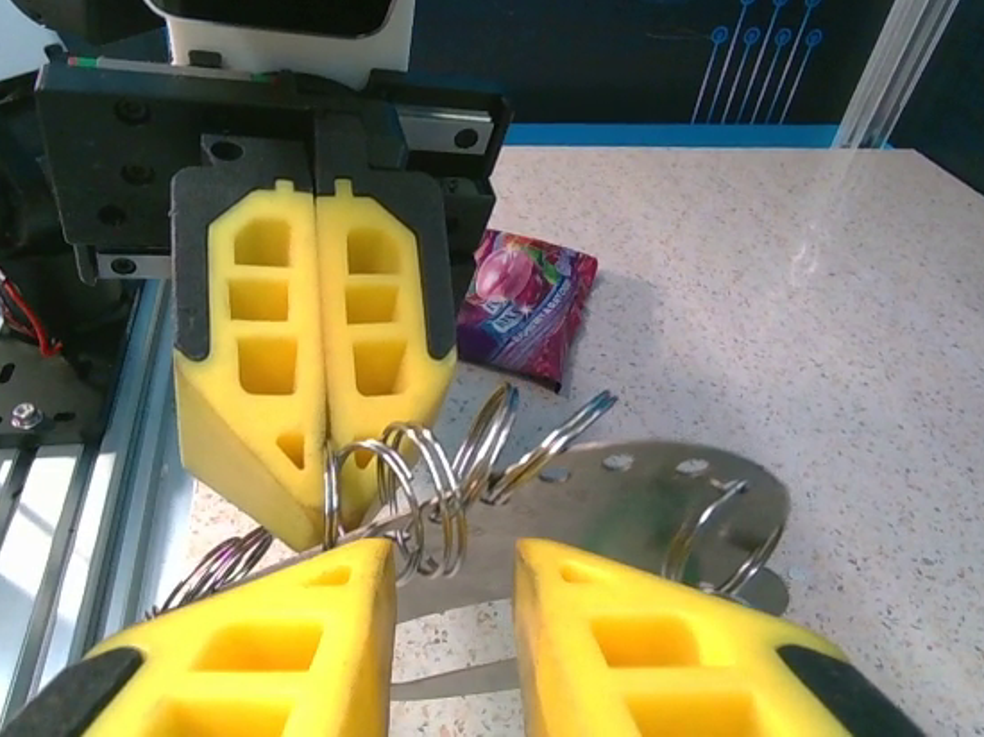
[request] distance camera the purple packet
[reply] Close to 17.2 inches.
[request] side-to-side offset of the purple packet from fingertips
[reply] For the purple packet: 1.9 inches right.
